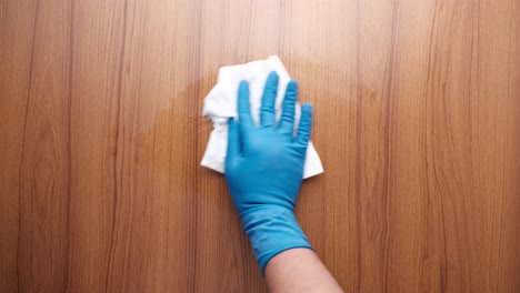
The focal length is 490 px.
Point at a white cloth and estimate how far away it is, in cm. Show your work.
Pixel: (228, 109)
Edge pixels: (229, 67), (303, 178)
Size in the image = √((303 - 229)² + (178 - 67)²) = 133 px
Actual size ≈ 17.9 cm
Depth = focal length × actual size / size in the image = 490 × 17.9 / 133 = 65.9 cm
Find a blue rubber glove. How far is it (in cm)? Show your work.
Pixel: (268, 170)
Edge pixels: (263, 268), (270, 74)
Size in the image = √((270 - 263)² + (268 - 74)²) = 194 px
Actual size ≈ 25.2 cm
Depth = focal length × actual size / size in the image = 490 × 25.2 / 194 = 63.6 cm
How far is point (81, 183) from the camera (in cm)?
65.8
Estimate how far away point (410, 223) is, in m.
0.66
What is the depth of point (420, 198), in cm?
66.5
